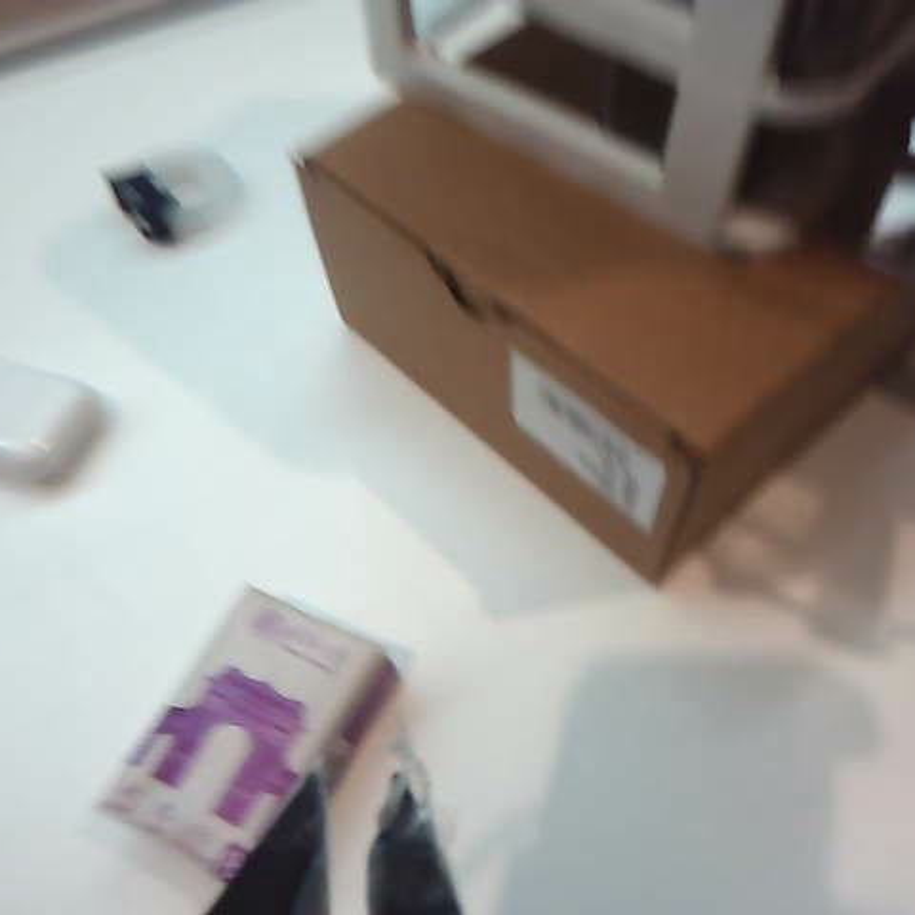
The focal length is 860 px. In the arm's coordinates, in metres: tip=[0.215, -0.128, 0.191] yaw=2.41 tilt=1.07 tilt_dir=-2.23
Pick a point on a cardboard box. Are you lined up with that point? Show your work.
Cardboard box: at (582, 345)
Spot straight below the gripper: below the picture
Offset right in the picture ≈ 0.035 m
Offset up in the picture ≈ 0.135 m
Picture right, in the arm's axes = (cos(yaw), sin(yaw)) = (cos(2.41), sin(2.41)) = (-0.744, 0.668)
Picture up, in the arm's axes = (-sin(yaw), cos(yaw)) = (-0.668, -0.744)
Move = offset right * picture right + offset up * picture up = 0.035 * (-0.744, 0.668) + 0.135 * (-0.668, -0.744) = (-0.116, -0.077) m
New position = tip + move = (0.215, -0.128) + (-0.116, -0.077) = (0.099, -0.205) m
Length of the move = sqrt((-0.116)^2 + (-0.077)^2) = 0.139 m
Lined up (within 0.02 m)? 0.139 >= 0.02, so no
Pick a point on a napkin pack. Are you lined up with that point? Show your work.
Napkin pack: at (246, 727)
Spot straight below the gripper: below the picture
Offset right in the picture ≈ -0.063 m
Offset up in the picture ≈ 0.048 m
Picture right, in the arm's axes = (cos(yaw), sin(yaw)) = (cos(2.41), sin(2.41)) = (-0.744, 0.668)
Picture up, in the arm's axes = (-sin(yaw), cos(yaw)) = (-0.668, -0.744)
Move = offset right * picture right + offset up * picture up = -0.063 * (-0.744, 0.668) + 0.048 * (-0.668, -0.744) = (0.015, -0.078) m
New position = tip + move = (0.215, -0.128) + (0.015, -0.078) = (0.230, -0.206) m
Length of the move = sqrt(0.015^2 + (-0.078)^2) = 0.079 m
Lined up (within 0.02 m)? 0.079 >= 0.02, so no
